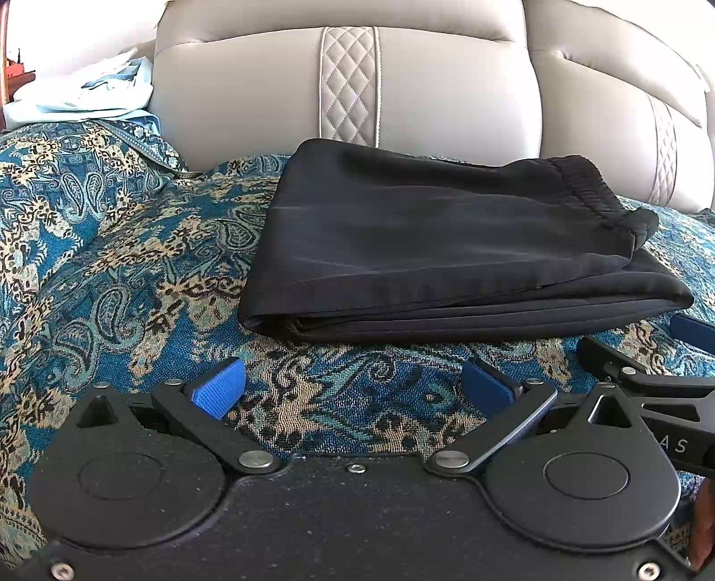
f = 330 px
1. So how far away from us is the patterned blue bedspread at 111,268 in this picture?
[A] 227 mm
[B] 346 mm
[A] 227 mm
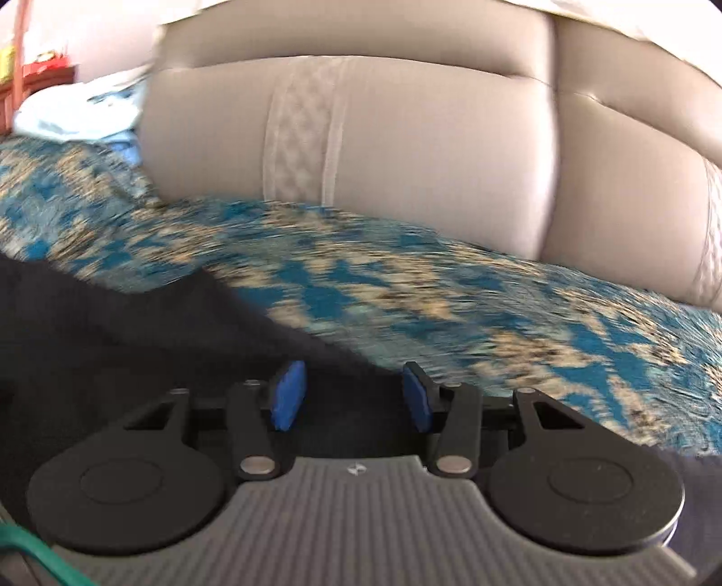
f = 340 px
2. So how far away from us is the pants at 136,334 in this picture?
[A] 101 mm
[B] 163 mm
[B] 163 mm
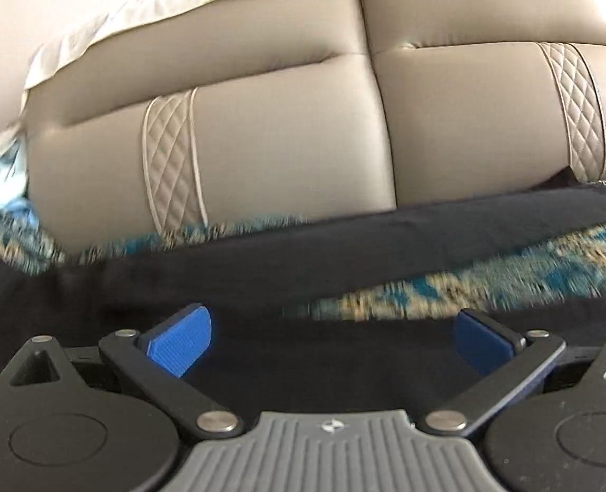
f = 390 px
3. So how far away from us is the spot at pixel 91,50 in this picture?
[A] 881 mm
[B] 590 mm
[B] 590 mm
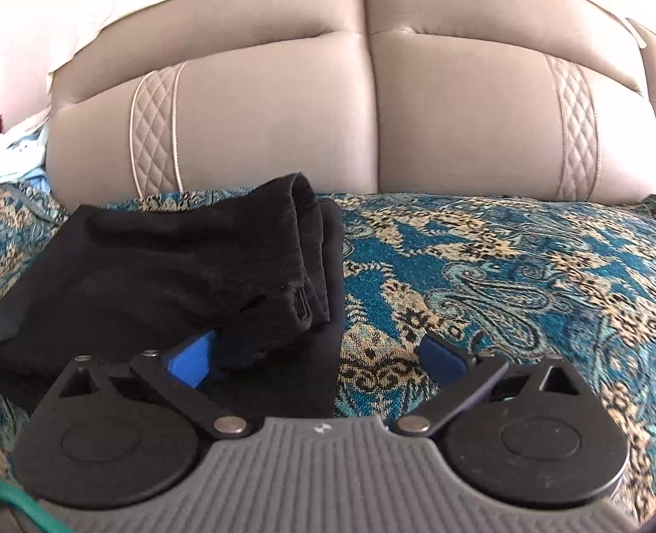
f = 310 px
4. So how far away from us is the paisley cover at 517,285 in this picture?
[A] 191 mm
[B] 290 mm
[A] 191 mm
